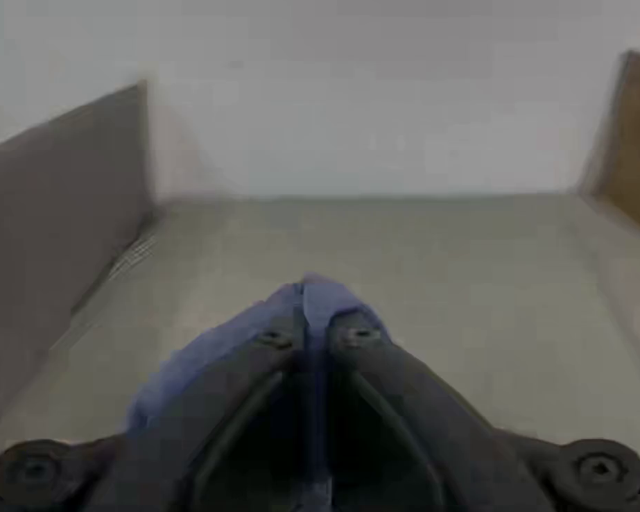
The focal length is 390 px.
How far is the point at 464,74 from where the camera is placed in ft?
3.273

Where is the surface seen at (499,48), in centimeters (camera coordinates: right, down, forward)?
(53.7, -57.7, 95.7)

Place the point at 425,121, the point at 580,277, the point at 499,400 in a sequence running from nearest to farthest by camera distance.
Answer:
the point at 499,400, the point at 580,277, the point at 425,121

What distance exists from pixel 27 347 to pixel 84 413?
0.584ft

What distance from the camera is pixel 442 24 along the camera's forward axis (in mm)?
918

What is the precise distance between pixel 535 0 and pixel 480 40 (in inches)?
9.25

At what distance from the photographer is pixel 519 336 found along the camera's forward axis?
717 millimetres

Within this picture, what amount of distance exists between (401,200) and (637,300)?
29.07 inches

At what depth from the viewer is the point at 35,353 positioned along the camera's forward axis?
612 millimetres

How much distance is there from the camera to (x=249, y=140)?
1070 millimetres

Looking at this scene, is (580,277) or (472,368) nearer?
(472,368)

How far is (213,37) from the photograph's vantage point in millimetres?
912

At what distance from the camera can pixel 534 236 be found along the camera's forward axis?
41.81 inches

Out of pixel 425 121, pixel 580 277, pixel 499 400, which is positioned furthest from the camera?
pixel 425 121

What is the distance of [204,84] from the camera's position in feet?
3.211

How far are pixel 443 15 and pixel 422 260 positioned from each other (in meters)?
0.671

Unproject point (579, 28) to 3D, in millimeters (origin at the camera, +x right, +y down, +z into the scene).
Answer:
(841, -659, 921)

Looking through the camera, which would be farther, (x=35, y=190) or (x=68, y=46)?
(x=68, y=46)

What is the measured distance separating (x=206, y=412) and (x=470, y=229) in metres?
1.144

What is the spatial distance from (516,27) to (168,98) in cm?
104.6

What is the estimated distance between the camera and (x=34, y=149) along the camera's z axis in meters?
0.602

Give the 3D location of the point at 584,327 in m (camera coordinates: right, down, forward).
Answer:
(0.544, 0.183, 0.712)
